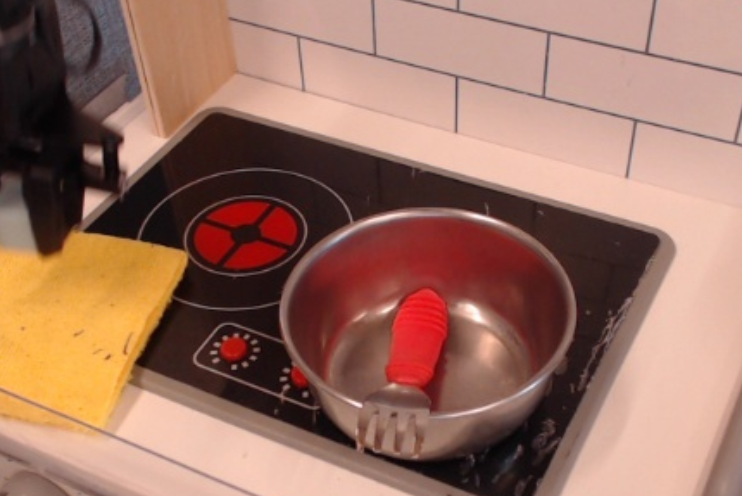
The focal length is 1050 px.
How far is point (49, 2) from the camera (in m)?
0.418
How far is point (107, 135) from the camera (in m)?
0.425
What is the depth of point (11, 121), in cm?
41.3
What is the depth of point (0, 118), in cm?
41.3
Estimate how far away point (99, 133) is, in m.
0.425
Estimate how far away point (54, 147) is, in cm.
43.2
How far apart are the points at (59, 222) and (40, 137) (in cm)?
4.1
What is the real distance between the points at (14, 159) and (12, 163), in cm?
0.2
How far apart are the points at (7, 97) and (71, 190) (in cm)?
5.1
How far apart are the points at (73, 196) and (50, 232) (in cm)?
1.8
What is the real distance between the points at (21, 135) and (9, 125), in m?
0.006
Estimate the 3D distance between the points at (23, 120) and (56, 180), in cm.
2.6
